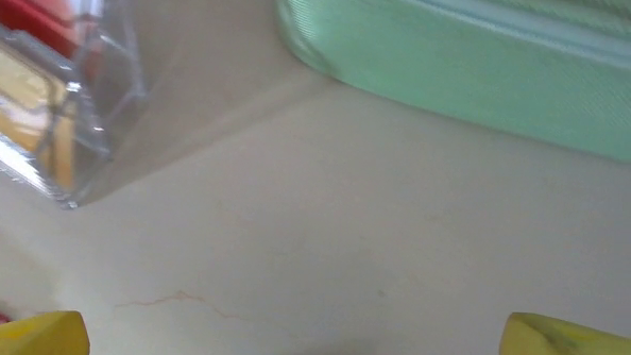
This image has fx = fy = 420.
**Question:** Aligning with the mint-green zip pouch at x=461, y=48. Lateral correction? Vertical correction?
**Answer:** 5.3cm to the right and 5.2cm up

**Question:** left or right of the jaws: the cards at x=15, y=89
**Answer:** left

**Question:** After going 11cm forward, am I still short of the mint-green zip pouch at x=461, y=48? Return a boolean.
**Answer:** false

**Question:** What's the camera depth reading for the cards at x=15, y=89?
**Answer:** 14.6cm

**Question:** Gripper-frame vertical error to the cards at x=15, y=89?
**Answer:** 3.7cm up

